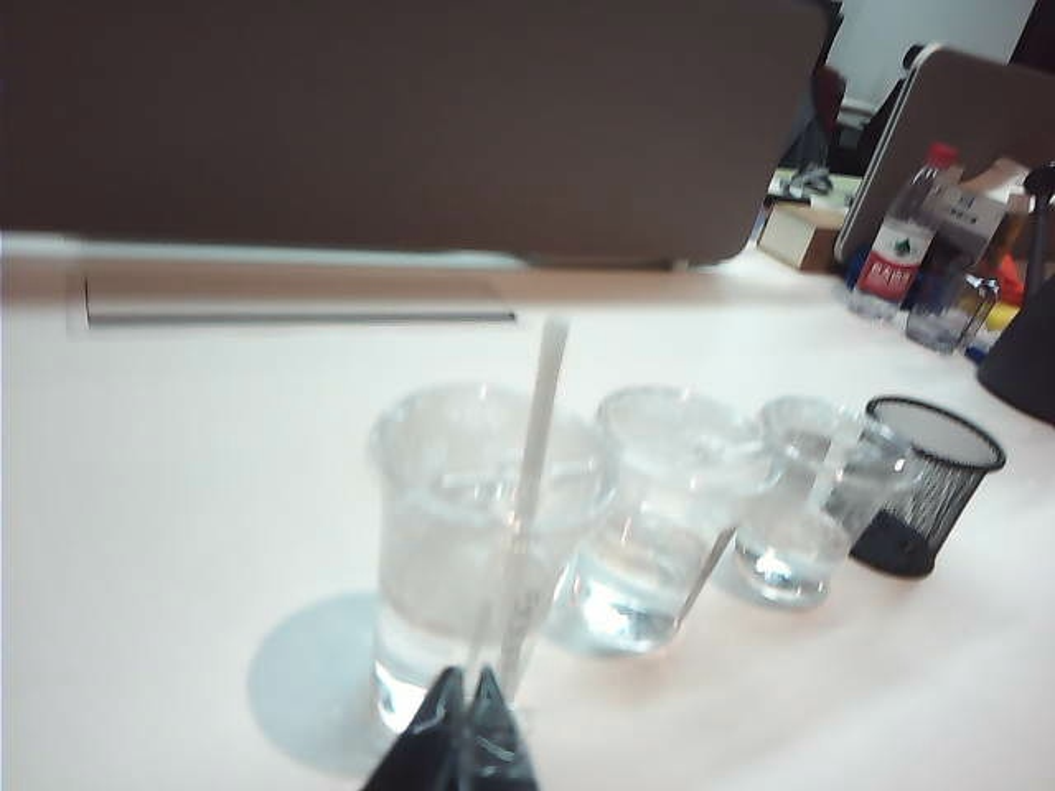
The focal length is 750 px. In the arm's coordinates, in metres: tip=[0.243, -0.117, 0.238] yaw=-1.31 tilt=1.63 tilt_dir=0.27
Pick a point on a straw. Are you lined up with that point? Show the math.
Straw: at (521, 602)
Going straight down, the gripper lands: below the image
Offset right in the image ≈ 0.022 m
Offset up in the image ≈ 0.153 m
Image right, in the arm's axes = (cos(yaw), sin(yaw)) = (cos(-1.31), sin(-1.31)) = (0.258, -0.966)
Image up, in the arm's axes = (-sin(yaw), cos(yaw)) = (0.966, 0.258)
Move = offset right * image right + offset up * image up = 0.022 * (0.258, -0.966) + 0.153 * (0.966, 0.258) = (0.153, 0.018) m
Target = tip + move = (0.243, -0.117) + (0.153, 0.018) = (0.396, -0.099) m
Length of the move = sqrt(0.153^2 + 0.018^2) = 0.154 m
Lined up (within 0.02 m)? 0.154 >= 0.02, so no
